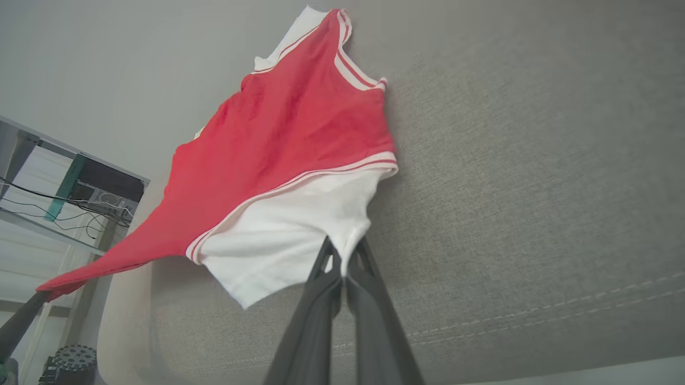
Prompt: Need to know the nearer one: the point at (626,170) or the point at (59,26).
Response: the point at (626,170)

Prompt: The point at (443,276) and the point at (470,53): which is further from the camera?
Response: the point at (470,53)

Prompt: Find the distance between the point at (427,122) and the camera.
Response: about 7.3 in

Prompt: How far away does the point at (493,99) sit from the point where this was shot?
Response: about 6.4 in

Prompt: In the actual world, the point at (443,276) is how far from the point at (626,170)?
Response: about 3.9 in

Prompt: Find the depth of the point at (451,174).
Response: about 6.5 in

